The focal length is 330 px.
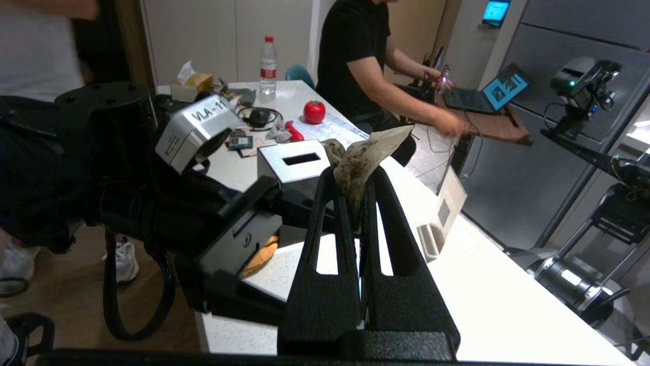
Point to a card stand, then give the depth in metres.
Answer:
[450,203], 0.621 metres

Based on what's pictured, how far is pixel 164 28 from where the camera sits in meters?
2.144

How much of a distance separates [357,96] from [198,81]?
61.3 centimetres

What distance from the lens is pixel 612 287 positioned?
132.0cm

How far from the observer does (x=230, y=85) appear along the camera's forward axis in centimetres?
136.6

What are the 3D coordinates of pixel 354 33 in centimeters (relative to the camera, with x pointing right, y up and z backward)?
(11.0, 56.4, -122.8)

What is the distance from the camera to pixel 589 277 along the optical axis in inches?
43.68

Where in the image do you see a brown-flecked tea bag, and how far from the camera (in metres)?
(363, 155), 0.118 metres

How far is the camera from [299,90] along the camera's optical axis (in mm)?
1380

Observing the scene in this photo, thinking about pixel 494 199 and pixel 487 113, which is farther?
pixel 494 199

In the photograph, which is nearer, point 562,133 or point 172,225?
point 172,225

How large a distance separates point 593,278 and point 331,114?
107.5 cm

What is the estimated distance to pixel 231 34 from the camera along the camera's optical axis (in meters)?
2.306

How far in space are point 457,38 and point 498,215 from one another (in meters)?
1.738

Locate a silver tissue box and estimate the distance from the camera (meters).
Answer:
(297, 162), 0.624 meters

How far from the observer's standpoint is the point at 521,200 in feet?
5.307

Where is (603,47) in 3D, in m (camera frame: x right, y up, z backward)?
(1.099, 0.540, -1.285)

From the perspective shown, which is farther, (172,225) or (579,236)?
(579,236)

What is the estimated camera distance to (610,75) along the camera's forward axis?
1094 mm

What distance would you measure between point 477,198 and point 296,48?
1.688 meters
